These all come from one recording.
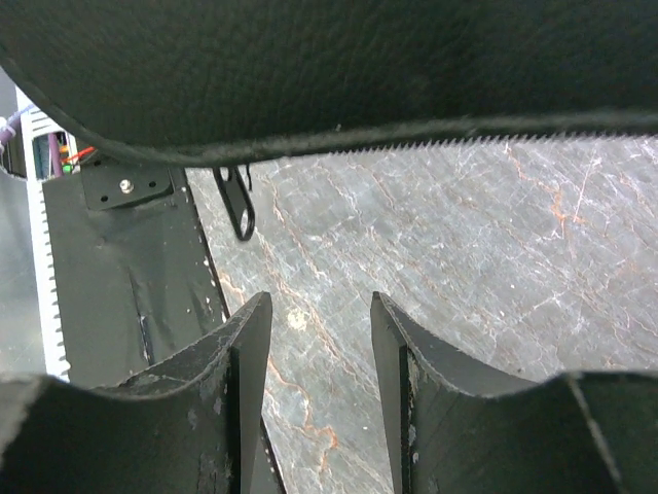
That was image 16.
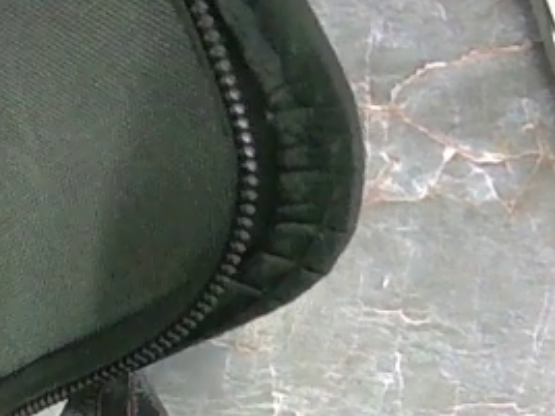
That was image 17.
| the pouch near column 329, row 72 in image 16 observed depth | 6.3 centimeters |
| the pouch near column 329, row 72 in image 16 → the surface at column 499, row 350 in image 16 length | 29.2 centimeters |
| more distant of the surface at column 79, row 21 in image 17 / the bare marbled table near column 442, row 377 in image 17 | the bare marbled table near column 442, row 377 in image 17 |
